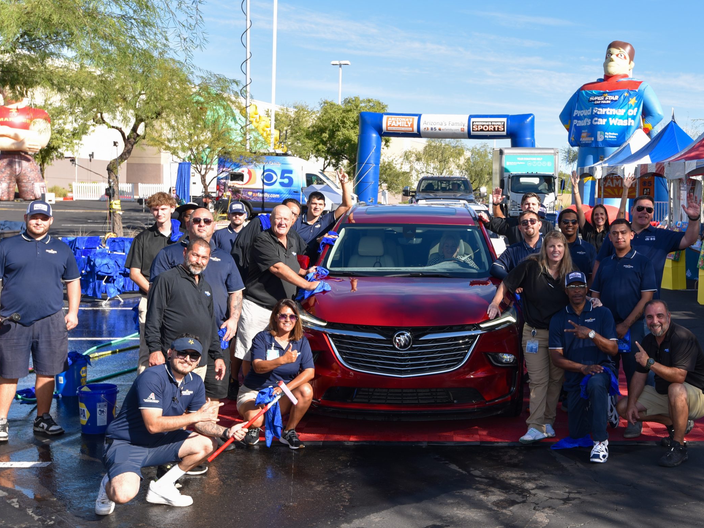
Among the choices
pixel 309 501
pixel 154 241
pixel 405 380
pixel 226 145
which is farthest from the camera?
pixel 226 145

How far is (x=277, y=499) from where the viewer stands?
16.2ft

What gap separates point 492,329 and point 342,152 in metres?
44.4

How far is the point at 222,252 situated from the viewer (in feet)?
20.8

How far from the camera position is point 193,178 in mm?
31500

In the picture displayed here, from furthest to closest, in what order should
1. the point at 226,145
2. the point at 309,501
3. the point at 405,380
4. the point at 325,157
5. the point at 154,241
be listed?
the point at 325,157 → the point at 226,145 → the point at 154,241 → the point at 405,380 → the point at 309,501

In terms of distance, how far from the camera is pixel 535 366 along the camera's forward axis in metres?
6.11

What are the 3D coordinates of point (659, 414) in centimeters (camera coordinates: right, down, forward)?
(228, 112, 582)

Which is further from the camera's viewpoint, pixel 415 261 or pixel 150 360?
pixel 415 261

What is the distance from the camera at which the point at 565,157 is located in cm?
7300

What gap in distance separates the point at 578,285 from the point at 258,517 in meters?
2.83

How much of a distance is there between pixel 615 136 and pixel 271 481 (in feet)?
75.9

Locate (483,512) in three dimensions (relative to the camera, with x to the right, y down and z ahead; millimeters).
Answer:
(778, 1476, 4695)

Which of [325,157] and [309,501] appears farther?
[325,157]

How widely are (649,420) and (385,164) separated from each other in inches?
1983

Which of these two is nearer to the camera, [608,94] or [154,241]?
[154,241]

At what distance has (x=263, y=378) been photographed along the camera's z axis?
596 centimetres

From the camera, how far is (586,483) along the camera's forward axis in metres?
5.18

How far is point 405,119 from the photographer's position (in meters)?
28.5

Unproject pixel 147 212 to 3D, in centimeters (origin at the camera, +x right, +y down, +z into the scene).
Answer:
(-1038, -260, 4087)

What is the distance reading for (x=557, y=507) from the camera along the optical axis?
4754 mm

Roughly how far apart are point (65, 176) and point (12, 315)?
2419 inches

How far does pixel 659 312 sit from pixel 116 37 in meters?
9.61
